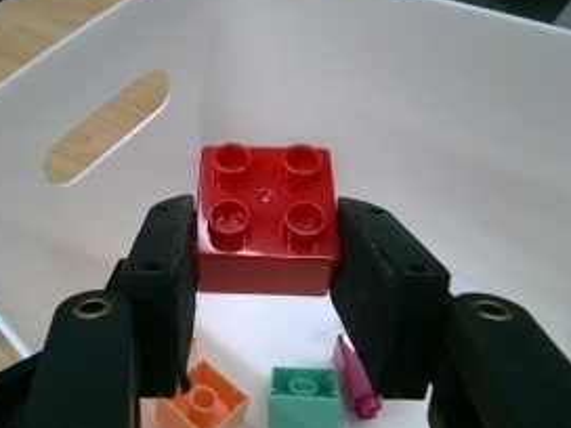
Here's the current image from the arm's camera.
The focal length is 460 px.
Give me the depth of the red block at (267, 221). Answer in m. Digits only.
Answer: 0.105
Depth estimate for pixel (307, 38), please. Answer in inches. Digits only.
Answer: 8.9
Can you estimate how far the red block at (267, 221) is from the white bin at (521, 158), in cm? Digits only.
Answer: 14.2
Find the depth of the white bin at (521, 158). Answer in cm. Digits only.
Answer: 20.2
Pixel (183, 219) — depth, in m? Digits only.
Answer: 0.093
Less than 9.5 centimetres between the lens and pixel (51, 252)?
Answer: nope
